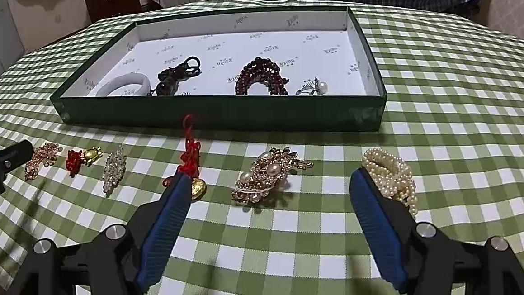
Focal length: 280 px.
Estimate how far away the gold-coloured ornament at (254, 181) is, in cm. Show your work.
Real span ≈ 5.4 cm
Endpoints: (231, 197), (297, 153)
Span in the image = √((297 − 231)² + (197 − 153)²) = 79 px
Distance from the camera = focal length × real span / span in the image = 280 × 5.4 / 79 = 19.1 cm
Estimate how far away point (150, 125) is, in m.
0.234
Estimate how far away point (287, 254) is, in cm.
14.0
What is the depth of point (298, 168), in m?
0.189
